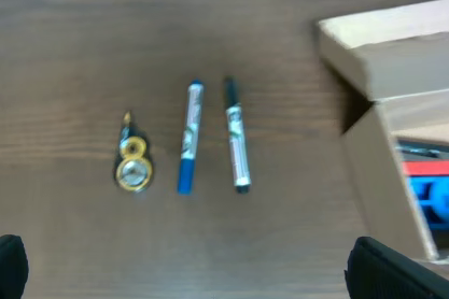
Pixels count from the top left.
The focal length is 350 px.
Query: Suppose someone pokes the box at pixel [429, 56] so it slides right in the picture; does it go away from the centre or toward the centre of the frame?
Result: away from the centre
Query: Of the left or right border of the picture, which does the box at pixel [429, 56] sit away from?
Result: left
